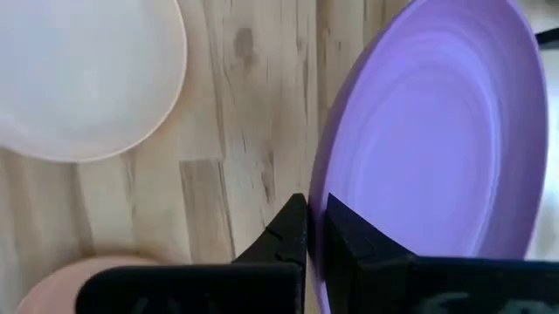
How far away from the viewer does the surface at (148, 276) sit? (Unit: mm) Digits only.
34
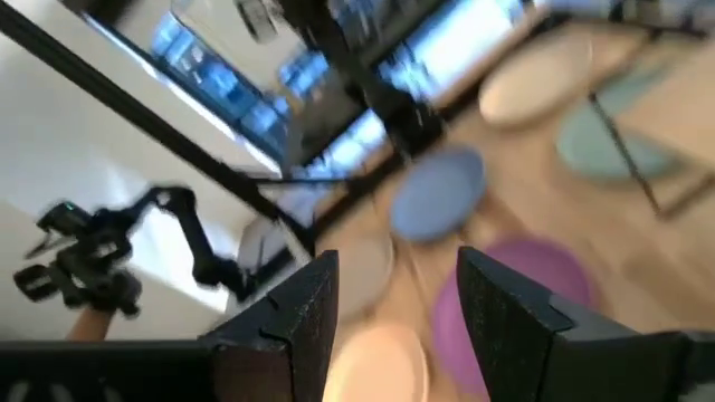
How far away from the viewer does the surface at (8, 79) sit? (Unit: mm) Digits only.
2447
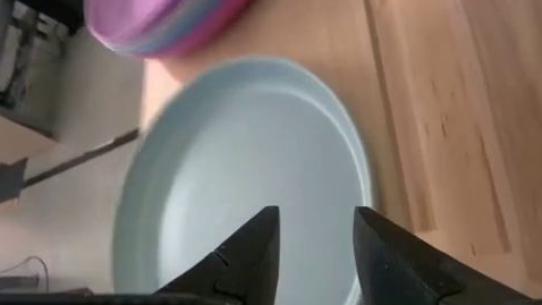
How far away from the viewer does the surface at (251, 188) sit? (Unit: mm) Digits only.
208
